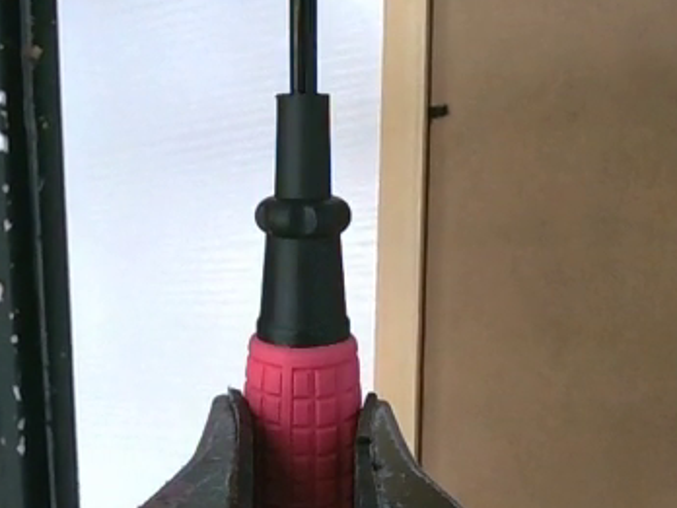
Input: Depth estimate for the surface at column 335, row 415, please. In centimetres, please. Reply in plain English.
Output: Relative to the camera, the surface at column 335, row 415 sits at a depth of 13.1 cm.
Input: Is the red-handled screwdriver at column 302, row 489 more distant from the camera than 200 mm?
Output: No.
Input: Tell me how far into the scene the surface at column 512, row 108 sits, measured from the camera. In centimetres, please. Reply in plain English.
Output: From the viewpoint of this photo, the surface at column 512, row 108 is 26.5 cm away.
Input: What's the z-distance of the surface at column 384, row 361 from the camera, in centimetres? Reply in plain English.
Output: The surface at column 384, row 361 sits 26.5 cm from the camera.
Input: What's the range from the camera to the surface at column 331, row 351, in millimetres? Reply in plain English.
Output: Along the camera's viewing axis, the surface at column 331, row 351 is 131 mm out.
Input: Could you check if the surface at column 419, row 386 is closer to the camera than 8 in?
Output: No.
